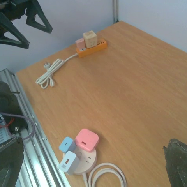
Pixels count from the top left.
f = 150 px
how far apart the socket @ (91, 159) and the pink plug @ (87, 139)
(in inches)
2.2 in
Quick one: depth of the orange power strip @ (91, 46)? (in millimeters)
761 mm
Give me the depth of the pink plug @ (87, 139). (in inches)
18.0 in
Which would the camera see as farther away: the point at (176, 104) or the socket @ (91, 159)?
The point at (176, 104)
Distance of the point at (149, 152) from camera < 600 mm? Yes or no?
Yes
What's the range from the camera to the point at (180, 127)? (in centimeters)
48.1 cm
